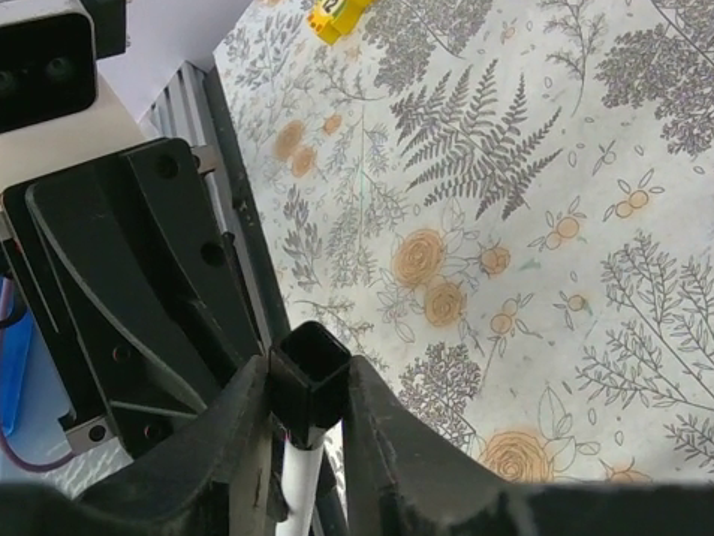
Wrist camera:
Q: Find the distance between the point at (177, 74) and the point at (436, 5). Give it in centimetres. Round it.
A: 44 centimetres
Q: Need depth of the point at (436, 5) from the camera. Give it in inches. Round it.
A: 20 inches
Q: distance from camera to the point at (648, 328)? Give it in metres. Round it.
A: 0.30 metres
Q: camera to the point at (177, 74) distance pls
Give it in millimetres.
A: 820 millimetres
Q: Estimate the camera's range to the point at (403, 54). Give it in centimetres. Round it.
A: 50 centimetres
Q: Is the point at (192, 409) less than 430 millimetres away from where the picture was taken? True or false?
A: True
